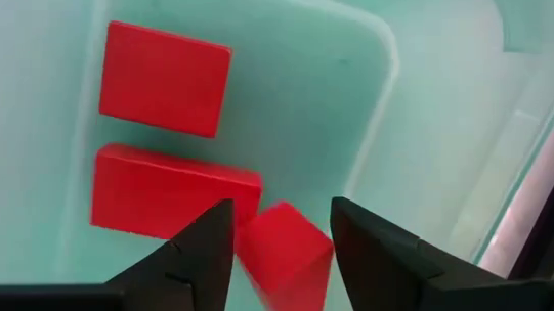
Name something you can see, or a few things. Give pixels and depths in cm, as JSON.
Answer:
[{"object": "red block", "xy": [282, 259], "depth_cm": 10.0}]

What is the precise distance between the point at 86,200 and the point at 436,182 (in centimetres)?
15.5

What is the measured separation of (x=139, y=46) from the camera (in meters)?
0.105

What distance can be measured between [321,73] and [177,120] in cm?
6.0

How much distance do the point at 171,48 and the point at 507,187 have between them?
6.13 inches

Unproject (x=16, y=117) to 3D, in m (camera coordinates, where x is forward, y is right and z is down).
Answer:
(0.127, -0.105, -0.016)

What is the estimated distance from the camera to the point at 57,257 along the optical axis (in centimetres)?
14.5

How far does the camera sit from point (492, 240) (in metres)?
0.162

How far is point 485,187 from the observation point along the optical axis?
0.154m

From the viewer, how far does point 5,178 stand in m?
0.133

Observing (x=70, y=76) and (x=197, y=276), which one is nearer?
(x=197, y=276)

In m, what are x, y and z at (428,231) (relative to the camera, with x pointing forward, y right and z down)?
(0.158, 0.071, 0.036)

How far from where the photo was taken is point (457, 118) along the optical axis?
0.144 m

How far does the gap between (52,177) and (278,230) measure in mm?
100

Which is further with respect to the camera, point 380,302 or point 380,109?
point 380,109

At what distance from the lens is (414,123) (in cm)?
14.3

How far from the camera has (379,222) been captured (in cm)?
8.7

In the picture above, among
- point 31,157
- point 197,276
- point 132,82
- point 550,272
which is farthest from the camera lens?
point 550,272
